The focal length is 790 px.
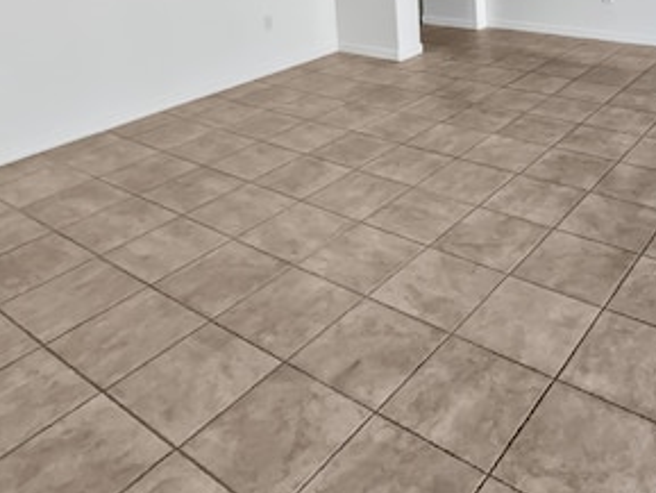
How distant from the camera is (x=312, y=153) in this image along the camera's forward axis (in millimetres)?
4178

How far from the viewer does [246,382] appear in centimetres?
237

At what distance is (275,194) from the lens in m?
3.69

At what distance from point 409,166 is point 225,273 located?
125 centimetres

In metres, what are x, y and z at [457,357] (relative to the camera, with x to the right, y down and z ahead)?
(0.39, 0.33, 2.35)

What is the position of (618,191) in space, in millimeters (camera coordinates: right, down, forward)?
(1282, -238, 3328)

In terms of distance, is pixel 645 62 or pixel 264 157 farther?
pixel 645 62

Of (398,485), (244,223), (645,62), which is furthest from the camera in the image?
(645,62)

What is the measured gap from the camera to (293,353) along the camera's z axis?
248 centimetres

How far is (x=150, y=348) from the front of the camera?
2.59m

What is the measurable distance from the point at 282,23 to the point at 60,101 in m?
1.85

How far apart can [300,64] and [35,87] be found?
2113 millimetres

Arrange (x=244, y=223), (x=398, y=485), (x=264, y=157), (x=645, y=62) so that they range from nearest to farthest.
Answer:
(x=398, y=485) → (x=244, y=223) → (x=264, y=157) → (x=645, y=62)

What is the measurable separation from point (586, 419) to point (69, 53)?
12.0ft

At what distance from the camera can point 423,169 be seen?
12.5 feet

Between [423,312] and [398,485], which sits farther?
[423,312]

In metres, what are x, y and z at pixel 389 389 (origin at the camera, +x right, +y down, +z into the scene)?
(0.18, 0.40, 2.26)

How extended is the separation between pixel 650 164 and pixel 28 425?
9.22 ft

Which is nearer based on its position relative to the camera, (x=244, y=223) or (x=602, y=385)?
(x=602, y=385)

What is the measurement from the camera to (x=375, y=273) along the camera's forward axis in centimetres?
289

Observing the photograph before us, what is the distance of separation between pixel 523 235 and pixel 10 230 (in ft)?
7.23

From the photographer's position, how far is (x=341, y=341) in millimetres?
2510

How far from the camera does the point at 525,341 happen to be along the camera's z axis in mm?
2384
